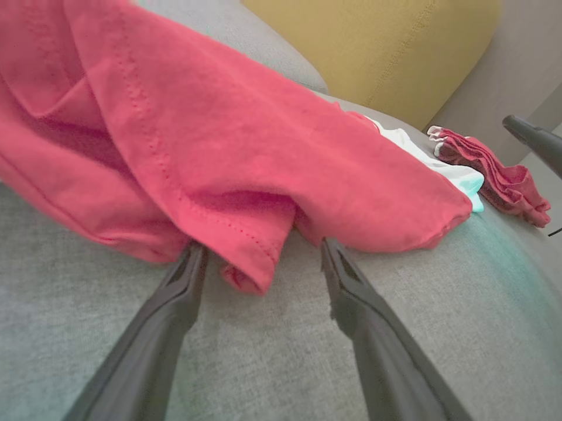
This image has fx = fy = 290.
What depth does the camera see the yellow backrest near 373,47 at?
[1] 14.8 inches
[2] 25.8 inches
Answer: 2
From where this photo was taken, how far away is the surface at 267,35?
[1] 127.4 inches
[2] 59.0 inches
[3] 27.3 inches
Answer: 3
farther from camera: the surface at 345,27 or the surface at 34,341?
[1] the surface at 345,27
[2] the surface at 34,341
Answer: 1
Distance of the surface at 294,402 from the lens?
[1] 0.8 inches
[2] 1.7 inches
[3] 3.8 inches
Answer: 3
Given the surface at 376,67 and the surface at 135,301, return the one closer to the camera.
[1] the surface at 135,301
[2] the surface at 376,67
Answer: 1
